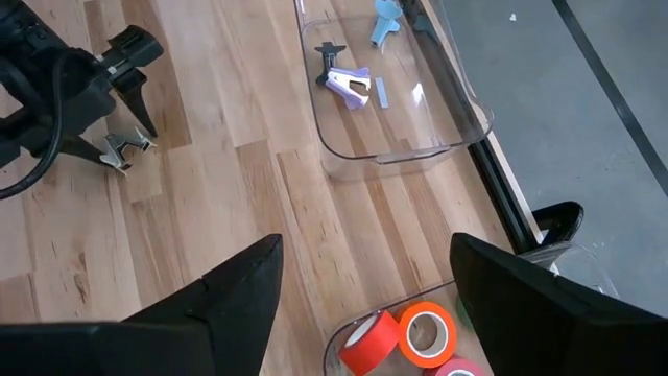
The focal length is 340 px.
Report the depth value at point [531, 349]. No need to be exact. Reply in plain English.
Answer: The camera is separated from point [531, 349] by 7 centimetres.
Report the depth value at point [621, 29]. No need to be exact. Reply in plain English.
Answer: The camera is separated from point [621, 29] by 166 centimetres.
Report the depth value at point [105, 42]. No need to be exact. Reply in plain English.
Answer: The camera is separated from point [105, 42] by 42 centimetres.
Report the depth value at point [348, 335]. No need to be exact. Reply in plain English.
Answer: The camera is separated from point [348, 335] by 35 centimetres.
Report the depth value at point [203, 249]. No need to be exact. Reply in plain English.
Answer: The camera is separated from point [203, 249] by 36 centimetres.
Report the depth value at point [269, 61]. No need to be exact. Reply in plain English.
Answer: The camera is separated from point [269, 61] by 43 centimetres.
